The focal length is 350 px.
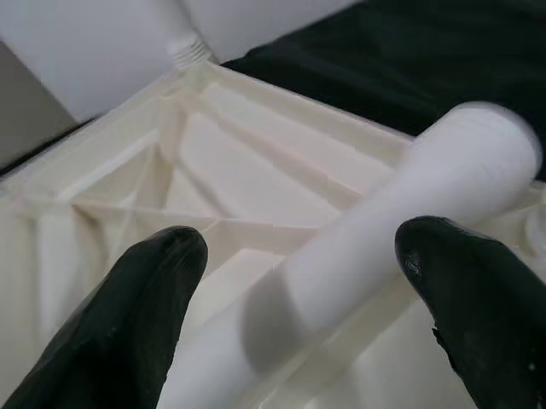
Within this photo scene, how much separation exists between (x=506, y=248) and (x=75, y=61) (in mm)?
524

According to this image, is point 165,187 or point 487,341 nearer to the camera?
point 487,341

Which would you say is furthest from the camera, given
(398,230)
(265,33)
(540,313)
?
(265,33)

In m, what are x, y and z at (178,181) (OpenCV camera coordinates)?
(-0.081, -0.017, 0.297)

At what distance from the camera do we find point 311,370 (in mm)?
142

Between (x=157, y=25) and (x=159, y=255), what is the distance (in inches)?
16.49

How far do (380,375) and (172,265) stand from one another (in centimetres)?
10.2

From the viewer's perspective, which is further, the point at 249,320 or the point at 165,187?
the point at 165,187

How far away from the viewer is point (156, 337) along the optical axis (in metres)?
0.07

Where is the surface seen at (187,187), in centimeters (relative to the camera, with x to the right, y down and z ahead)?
(-7.1, -1.2, 28.6)

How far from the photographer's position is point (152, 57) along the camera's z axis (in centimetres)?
43.3

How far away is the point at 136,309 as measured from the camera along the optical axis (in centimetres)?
6.1

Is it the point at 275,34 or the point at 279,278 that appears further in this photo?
the point at 275,34

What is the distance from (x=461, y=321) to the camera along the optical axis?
0.07m

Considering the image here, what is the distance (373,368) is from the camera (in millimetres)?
137

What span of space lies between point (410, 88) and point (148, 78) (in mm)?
328

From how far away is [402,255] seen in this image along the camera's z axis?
3.96 inches

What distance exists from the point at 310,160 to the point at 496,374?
0.18 metres

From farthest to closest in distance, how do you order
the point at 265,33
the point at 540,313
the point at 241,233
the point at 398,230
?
the point at 265,33, the point at 241,233, the point at 398,230, the point at 540,313

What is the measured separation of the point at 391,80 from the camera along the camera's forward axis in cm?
32.8

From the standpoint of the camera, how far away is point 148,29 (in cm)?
41.4

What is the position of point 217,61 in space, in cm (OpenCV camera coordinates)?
(-6.9, -17.6, 43.0)
